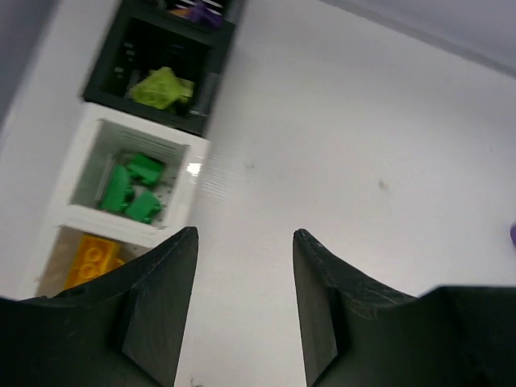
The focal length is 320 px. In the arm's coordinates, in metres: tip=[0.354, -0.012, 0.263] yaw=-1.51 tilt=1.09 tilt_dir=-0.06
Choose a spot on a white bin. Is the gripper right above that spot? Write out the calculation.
White bin: at (85, 160)
Where the gripper would land: (202, 249)
Offset right in the picture ≈ -0.106 m
Offset up in the picture ≈ 0.066 m
Picture right, in the arm's axes = (cos(yaw), sin(yaw)) = (cos(-1.51), sin(-1.51)) = (0.061, -0.998)
Picture up, in the arm's axes = (-sin(yaw), cos(yaw)) = (0.998, 0.061)
Move = offset right * picture right + offset up * picture up = -0.106 * (0.061, -0.998) + 0.066 * (0.998, 0.061) = (0.059, 0.110) m
Goal = tip + move = (0.354, -0.012) + (0.059, 0.110) = (0.413, 0.098) m
Length of the move = sqrt(0.059^2 + 0.110^2) = 0.125 m
Lined up (within 0.02 m)? 0.125 >= 0.02, so no
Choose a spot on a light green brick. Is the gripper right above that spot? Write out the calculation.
Light green brick: at (165, 87)
Where the gripper would land: (202, 249)
Offset right in the picture ≈ -0.051 m
Offset up in the picture ≈ 0.165 m
Picture right, in the arm's axes = (cos(yaw), sin(yaw)) = (cos(-1.51), sin(-1.51)) = (0.061, -0.998)
Picture up, in the arm's axes = (-sin(yaw), cos(yaw)) = (0.998, 0.061)
Move = offset right * picture right + offset up * picture up = -0.051 * (0.061, -0.998) + 0.165 * (0.998, 0.061) = (0.162, 0.061) m
Goal = tip + move = (0.354, -0.012) + (0.162, 0.061) = (0.516, 0.049) m
Length of the move = sqrt(0.162^2 + 0.061^2) = 0.173 m
Lined up (within 0.02 m)? 0.173 >= 0.02, so no
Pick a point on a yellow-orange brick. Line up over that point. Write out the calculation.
Yellow-orange brick: at (93, 263)
Where the gripper would land: (202, 249)
Offset right in the picture ≈ -0.109 m
Offset up in the picture ≈ -0.016 m
Picture right, in the arm's axes = (cos(yaw), sin(yaw)) = (cos(-1.51), sin(-1.51)) = (0.061, -0.998)
Picture up, in the arm's axes = (-sin(yaw), cos(yaw)) = (0.998, 0.061)
Move = offset right * picture right + offset up * picture up = -0.109 * (0.061, -0.998) + (-0.016) * (0.998, 0.061) = (-0.023, 0.108) m
Goal = tip + move = (0.354, -0.012) + (-0.023, 0.108) = (0.331, 0.096) m
Length of the move = sqrt((-0.023)^2 + 0.108^2) = 0.110 m
Lined up before the move (within 0.02 m)? 0.110 >= 0.02, so no
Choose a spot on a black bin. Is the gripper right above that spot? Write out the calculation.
Black bin: at (121, 56)
Where the gripper would land: (202, 249)
Offset right in the picture ≈ -0.089 m
Offset up in the picture ≈ 0.169 m
Picture right, in the arm's axes = (cos(yaw), sin(yaw)) = (cos(-1.51), sin(-1.51)) = (0.061, -0.998)
Picture up, in the arm's axes = (-sin(yaw), cos(yaw)) = (0.998, 0.061)
Move = offset right * picture right + offset up * picture up = -0.089 * (0.061, -0.998) + 0.169 * (0.998, 0.061) = (0.163, 0.099) m
Goal = tip + move = (0.354, -0.012) + (0.163, 0.099) = (0.517, 0.087) m
Length of the move = sqrt(0.163^2 + 0.099^2) = 0.191 m
Lined up (within 0.02 m)? 0.191 >= 0.02, so no
